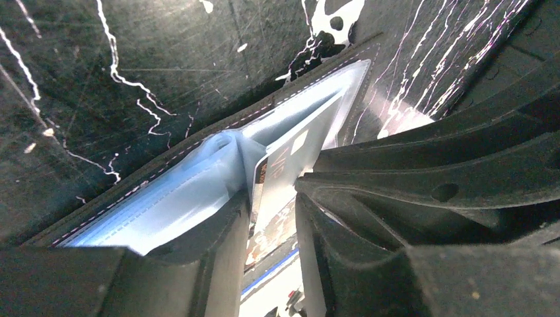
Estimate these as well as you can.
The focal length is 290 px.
[request] what is distance between point (240, 148) and point (398, 138)
A: 27 centimetres
B: 15 centimetres
C: 4 centimetres
D: 8 centimetres
[reply] D: 8 centimetres
[request] Find the distance between point (398, 138) and the camera.
A: 31 centimetres
B: 14 centimetres
[reply] B: 14 centimetres
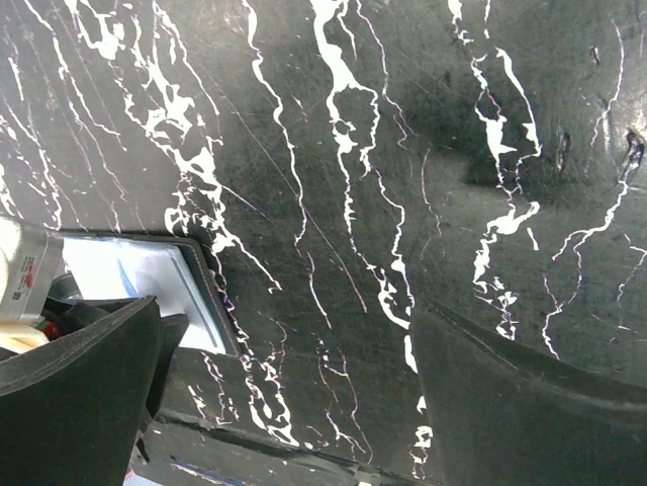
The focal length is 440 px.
[request] what is distance between point (162, 243) and point (333, 63)
A: 6 centimetres
B: 10 centimetres
C: 4 centimetres
D: 17 centimetres
[reply] D: 17 centimetres
[request] Find the distance between point (333, 63) and the camera.
A: 11 centimetres
B: 19 centimetres
[reply] B: 19 centimetres
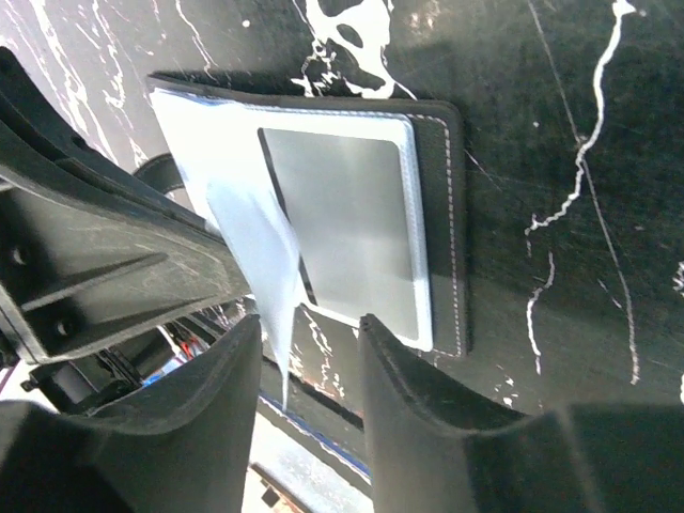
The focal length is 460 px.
[request] what is distance between point (539, 122) and point (31, 91)
A: 16 centimetres
B: 8 centimetres
[reply] A: 16 centimetres
[request] Find the distance between point (681, 356) and the camera.
A: 12 centimetres
B: 8 centimetres
[reply] A: 12 centimetres
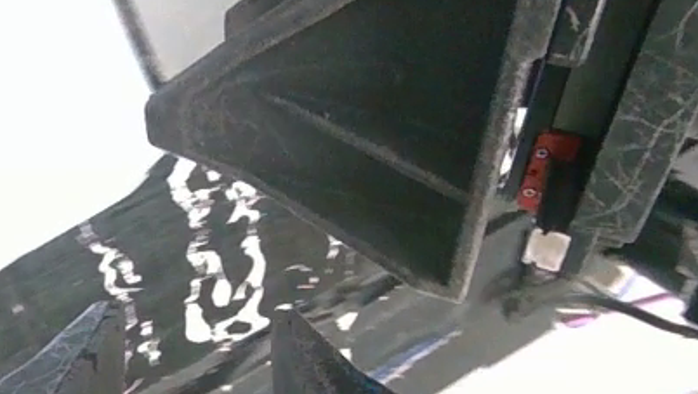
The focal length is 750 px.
[request] what is distance between point (386, 176) and point (87, 106)
A: 19 centimetres
B: 13 centimetres
[reply] B: 13 centimetres
[request] Find the distance between point (596, 103) and the camera.
A: 13 centimetres
B: 23 centimetres
[reply] A: 13 centimetres
